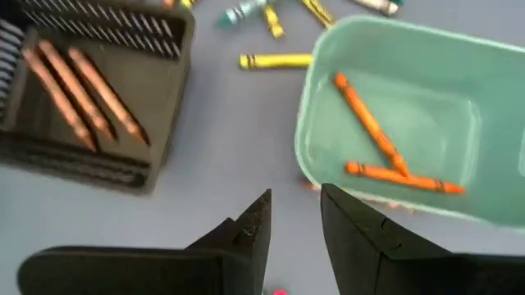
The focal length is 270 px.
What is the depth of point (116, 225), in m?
0.20
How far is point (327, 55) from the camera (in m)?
0.17
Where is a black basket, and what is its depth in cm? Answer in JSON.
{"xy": [134, 36], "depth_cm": 18.5}
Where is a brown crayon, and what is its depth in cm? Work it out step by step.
Pixel: (62, 103)
Endpoints: (26, 49), (94, 150)
Apparent size = √((94 - 26)² + (150 - 49)²) = 122 px
Physical size ≈ 9.2 cm
Depth = focal length × physical size / apparent size = 270 × 9.2 / 122 = 20.4 cm
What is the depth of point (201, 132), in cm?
20.7
